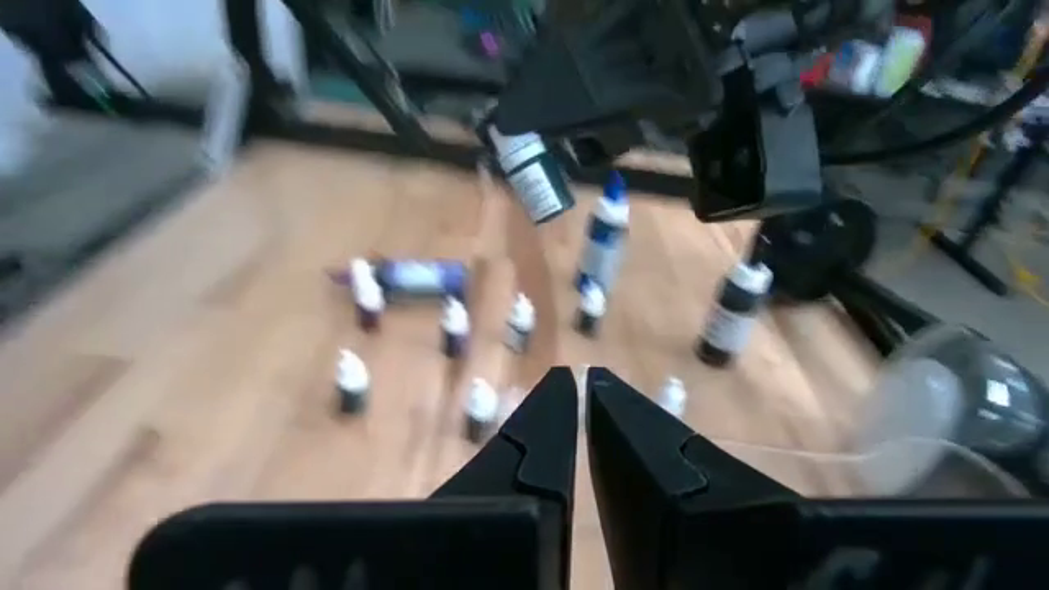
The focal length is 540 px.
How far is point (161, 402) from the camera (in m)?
0.35
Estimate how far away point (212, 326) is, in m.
0.41
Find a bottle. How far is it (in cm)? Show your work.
Location: (744, 285)
Opposite edges: (713, 366), (764, 238)
Apparent size = sqrt((764 - 713)^2 + (366 - 238)^2) = 138 px
Physical size ≈ 11.6 cm
Distance from the camera = focal length * physical size / apparent size = 540 * 11.6 / 138 = 45.4 cm
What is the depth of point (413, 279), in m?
0.46
